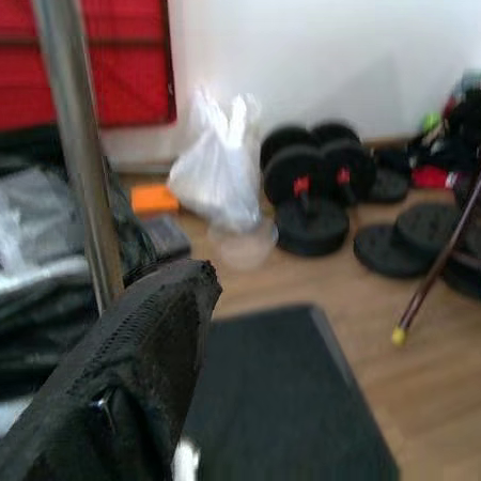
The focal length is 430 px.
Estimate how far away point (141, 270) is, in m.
0.729
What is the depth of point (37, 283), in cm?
65.3
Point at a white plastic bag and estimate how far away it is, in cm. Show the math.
Pixel: (213, 181)
Endpoints: (211, 97), (215, 224)
Apparent span = √((215 − 211)² + (224 − 97)²) = 127 px
Real span ≈ 35.2 cm
Depth = focal length × real span ÷ apparent span = 430 × 35.2 ÷ 127 = 119.2 cm
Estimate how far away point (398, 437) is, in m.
0.737
